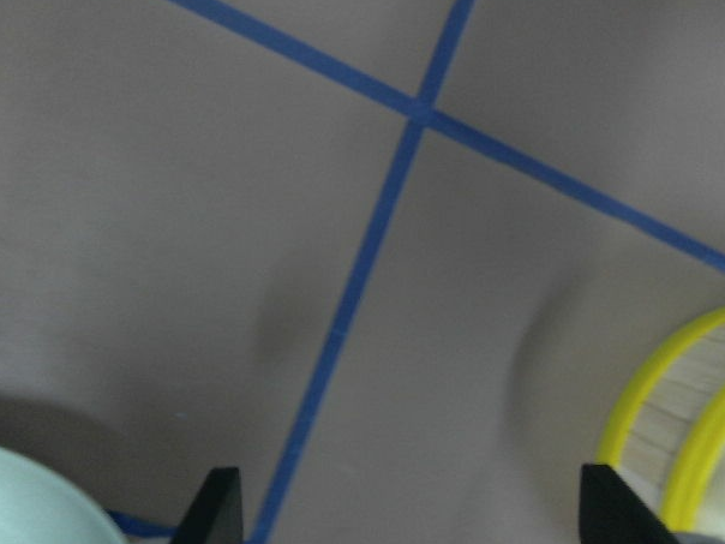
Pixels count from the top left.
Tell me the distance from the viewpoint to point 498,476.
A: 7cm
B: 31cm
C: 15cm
B
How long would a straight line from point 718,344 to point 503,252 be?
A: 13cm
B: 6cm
A
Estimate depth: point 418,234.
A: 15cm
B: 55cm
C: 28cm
C
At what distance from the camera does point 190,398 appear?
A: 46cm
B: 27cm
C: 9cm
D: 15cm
B
